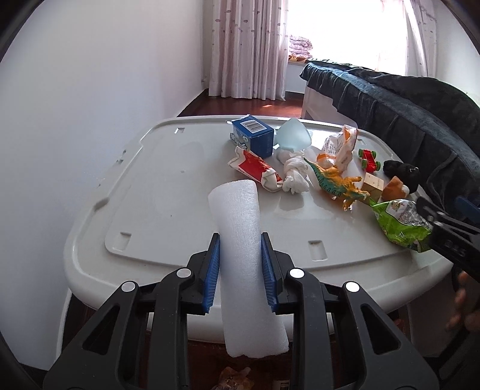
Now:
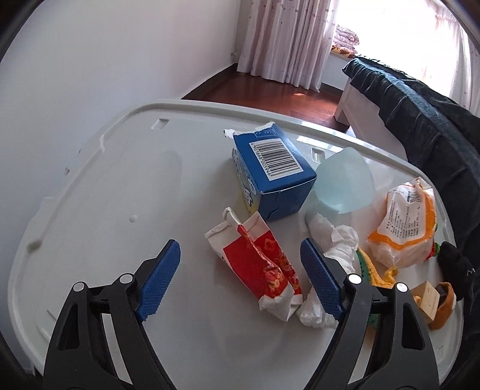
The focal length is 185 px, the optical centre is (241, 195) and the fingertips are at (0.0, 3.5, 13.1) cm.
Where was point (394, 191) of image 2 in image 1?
[328, 136]
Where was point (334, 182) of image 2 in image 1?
[287, 135]
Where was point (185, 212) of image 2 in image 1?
[213, 163]
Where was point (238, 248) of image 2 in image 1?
[245, 163]
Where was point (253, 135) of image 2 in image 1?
[241, 120]
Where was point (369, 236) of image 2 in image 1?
[317, 158]
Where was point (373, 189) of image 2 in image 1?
[309, 133]
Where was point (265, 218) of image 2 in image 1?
[255, 153]
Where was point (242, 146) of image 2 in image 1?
[237, 124]
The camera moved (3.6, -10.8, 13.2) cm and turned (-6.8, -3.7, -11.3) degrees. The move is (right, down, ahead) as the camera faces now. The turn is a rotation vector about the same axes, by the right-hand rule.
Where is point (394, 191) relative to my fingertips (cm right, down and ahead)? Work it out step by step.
Same point in image 1: (328, 136)
Lens distortion: too large to triangulate
Estimated depth: about 15.8 cm
Right of the camera: about 17.5 cm
Down from the camera: about -0.4 cm
Offset = (right, down, depth) - fingertips = (17.5, -0.4, 15.8) - (0.0, 3.5, 13.1) = (17.5, -3.9, 2.7) cm
Between the fingers? no
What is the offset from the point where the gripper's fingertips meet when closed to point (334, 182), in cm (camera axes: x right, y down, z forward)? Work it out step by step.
Same point in image 1: (287, 135)
Lens distortion: too large to triangulate
Estimated depth: about 15.3 cm
Right of the camera: about 8.5 cm
Down from the camera: about -1.2 cm
Offset = (right, down, depth) - fingertips = (8.5, -1.2, 15.3) - (0.0, 3.5, 13.1) = (8.5, -4.7, 2.2) cm
Between the fingers? no
